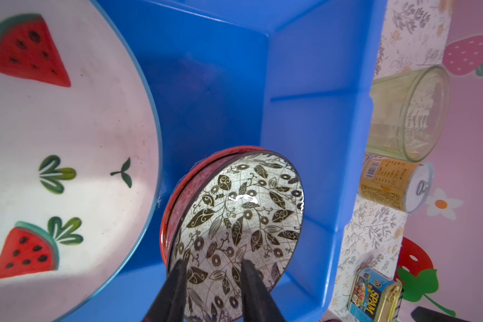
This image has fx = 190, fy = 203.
In the camera picture, the vertical way to aim at the plastic bin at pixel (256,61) is up.
Distance from the claw tips to the leaf-patterned bowl at pixel (236,208) is estimated at 88 mm.
To bring the tool in line with the plastic bin, nudge it right.
